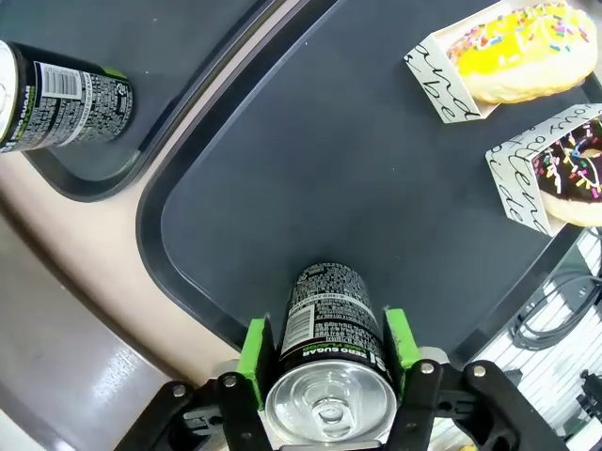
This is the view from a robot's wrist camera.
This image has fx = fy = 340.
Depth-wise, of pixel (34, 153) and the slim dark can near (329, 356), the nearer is the slim dark can near (329, 356).
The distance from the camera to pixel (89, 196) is 0.193 meters.
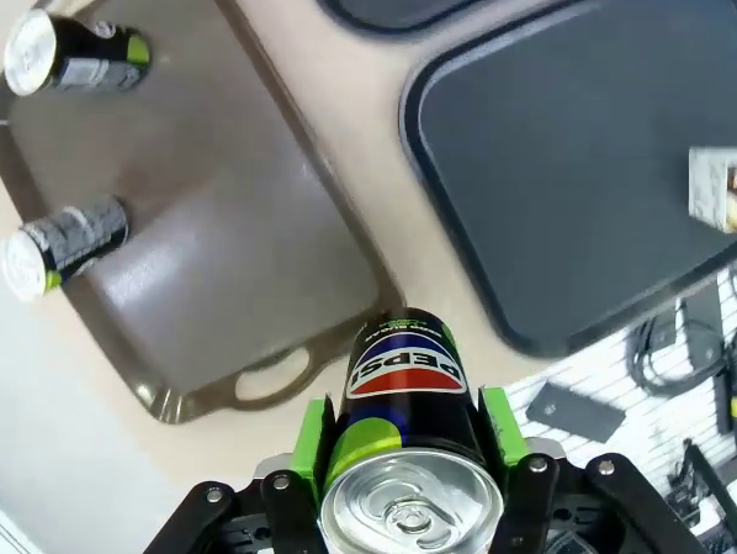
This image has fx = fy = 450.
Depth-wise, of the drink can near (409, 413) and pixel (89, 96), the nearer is the drink can near (409, 413).
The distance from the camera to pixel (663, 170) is 0.326 meters.
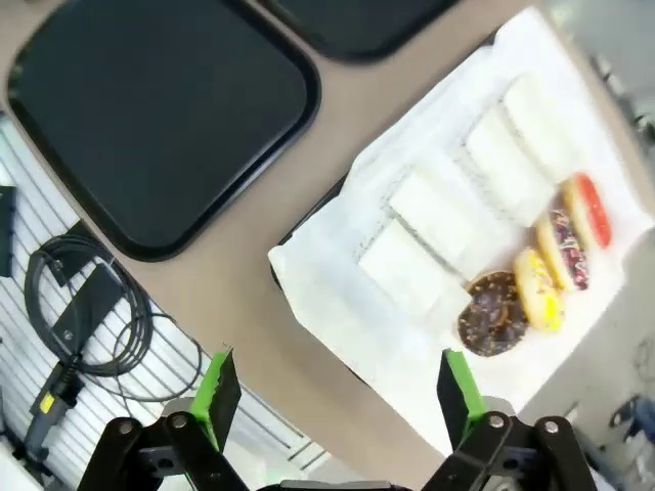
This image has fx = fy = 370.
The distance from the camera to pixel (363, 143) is 0.349 meters.
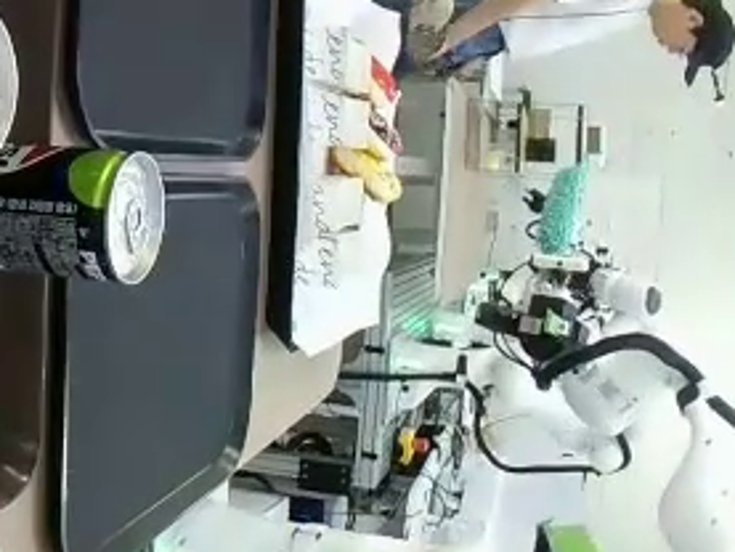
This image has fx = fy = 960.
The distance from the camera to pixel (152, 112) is 0.617 meters.
